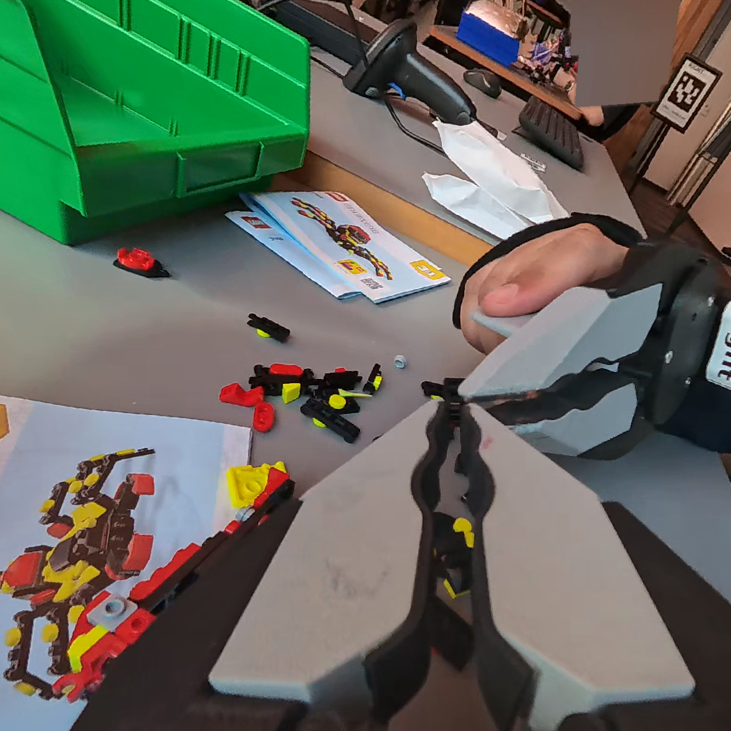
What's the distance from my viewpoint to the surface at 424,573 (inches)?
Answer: Roughly 3.0 in from the viewpoint.
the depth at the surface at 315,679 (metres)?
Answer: Maybe 0.061 m.
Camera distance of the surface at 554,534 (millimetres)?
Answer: About 79 mm.
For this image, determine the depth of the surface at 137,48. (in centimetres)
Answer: It's roughly 45.0 cm from the lens.
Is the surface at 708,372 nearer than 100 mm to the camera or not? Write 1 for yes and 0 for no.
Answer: 0
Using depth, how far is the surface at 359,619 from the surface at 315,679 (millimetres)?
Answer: I get 10 mm.
